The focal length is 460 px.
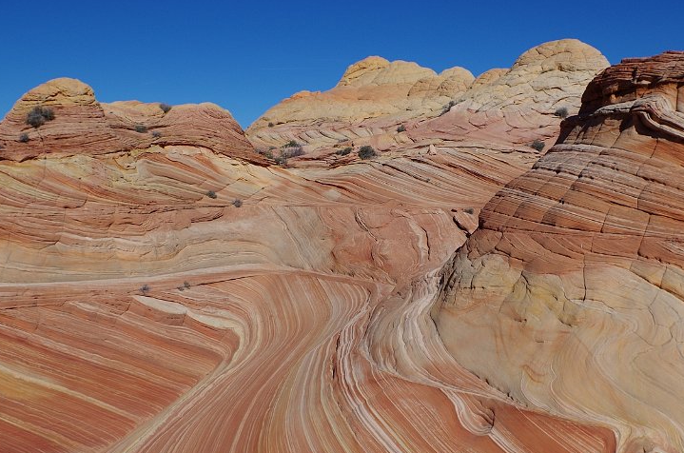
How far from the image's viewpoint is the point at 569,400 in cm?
534

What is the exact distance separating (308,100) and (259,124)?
6005 millimetres

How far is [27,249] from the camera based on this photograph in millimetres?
11569

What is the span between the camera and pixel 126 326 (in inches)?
414

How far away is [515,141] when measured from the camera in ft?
64.6

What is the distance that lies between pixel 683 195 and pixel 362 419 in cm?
535

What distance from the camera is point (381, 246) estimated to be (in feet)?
42.3

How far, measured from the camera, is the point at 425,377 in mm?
6213

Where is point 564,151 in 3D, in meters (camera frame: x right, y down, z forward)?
(3.99, -1.34, 7.82)

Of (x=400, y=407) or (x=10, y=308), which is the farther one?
(x=10, y=308)

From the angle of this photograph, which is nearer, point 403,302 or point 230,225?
point 403,302

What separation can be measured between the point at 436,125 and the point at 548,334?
20.3 m

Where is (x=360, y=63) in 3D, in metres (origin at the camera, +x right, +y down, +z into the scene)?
(2.43, -20.92, 58.14)

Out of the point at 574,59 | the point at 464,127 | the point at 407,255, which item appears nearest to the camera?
the point at 407,255

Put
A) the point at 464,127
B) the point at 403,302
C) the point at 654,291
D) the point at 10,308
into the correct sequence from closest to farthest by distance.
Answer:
the point at 654,291 < the point at 403,302 < the point at 10,308 < the point at 464,127

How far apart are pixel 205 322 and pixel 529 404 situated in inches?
295

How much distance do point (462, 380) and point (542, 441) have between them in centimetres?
127

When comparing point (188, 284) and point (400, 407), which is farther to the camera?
point (188, 284)

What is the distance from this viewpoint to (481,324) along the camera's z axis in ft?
21.4

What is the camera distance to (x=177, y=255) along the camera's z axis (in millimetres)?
12510

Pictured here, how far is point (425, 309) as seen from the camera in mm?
7604

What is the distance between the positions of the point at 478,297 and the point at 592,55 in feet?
97.7

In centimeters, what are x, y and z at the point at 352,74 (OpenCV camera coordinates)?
(146, -1926, 5774)
